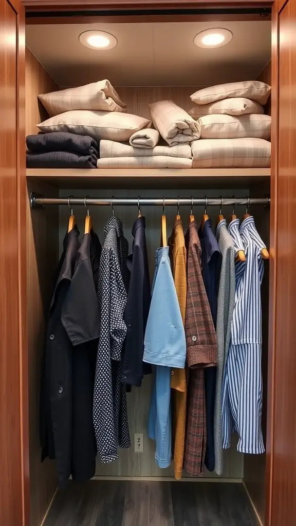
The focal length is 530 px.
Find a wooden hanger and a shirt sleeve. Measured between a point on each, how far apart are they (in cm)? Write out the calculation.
Wooden hanger: pixel (240, 252), depth: about 211.2 cm
Shirt sleeve: pixel (134, 323), depth: about 215.1 cm
Offset in the image plane: about 51.3 cm
Depth offset = 215.1 - 211.2 = 3.9 cm
Total distance = sqrt(offset in the image plane^2 + depth offset^2) = sqrt(51.3^2 + 3.9^2) = 51.4 cm
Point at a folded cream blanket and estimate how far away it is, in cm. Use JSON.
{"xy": [144, 162], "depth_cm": 215.3}
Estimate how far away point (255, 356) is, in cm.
209.0
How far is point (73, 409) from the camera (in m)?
2.204
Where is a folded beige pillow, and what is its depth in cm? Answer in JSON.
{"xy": [96, 125], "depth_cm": 219.9}
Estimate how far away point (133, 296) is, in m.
2.150
